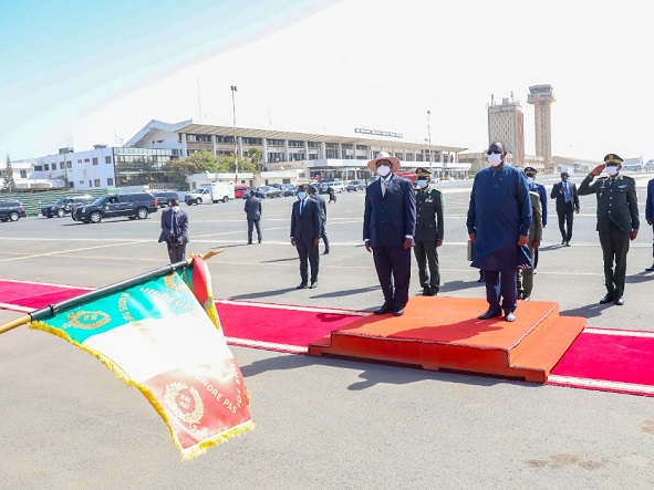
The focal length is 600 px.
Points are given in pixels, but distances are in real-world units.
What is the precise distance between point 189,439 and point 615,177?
7574 mm

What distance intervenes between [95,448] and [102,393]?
1299 mm

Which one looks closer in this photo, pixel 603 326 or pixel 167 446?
pixel 167 446

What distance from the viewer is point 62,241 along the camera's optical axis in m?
23.5

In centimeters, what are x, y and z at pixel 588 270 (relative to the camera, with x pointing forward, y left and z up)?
(1108, -483, -47)

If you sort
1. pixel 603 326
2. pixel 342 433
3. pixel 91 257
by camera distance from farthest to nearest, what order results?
pixel 91 257, pixel 603 326, pixel 342 433

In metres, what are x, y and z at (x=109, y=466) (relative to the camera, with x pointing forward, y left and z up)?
(4.15, 1.52, -1.55)

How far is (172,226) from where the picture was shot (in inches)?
470

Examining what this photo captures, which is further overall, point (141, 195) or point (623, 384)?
point (141, 195)

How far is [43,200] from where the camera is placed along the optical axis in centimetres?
5108

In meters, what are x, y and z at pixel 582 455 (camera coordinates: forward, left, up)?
(3.87, -1.65, -1.36)

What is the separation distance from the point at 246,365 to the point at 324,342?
890mm

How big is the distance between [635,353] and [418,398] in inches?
95.5

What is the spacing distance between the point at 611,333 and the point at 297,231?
557 cm

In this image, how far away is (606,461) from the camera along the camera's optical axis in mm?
3771

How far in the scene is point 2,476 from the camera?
4.09m

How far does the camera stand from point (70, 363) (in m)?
6.73

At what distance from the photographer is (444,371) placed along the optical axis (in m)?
5.73

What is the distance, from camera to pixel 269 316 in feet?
28.1

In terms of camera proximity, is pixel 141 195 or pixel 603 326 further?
pixel 141 195

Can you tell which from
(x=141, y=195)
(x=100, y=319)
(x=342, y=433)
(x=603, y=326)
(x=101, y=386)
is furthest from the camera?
(x=141, y=195)

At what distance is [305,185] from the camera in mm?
11005

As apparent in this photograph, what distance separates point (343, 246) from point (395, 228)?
394 inches
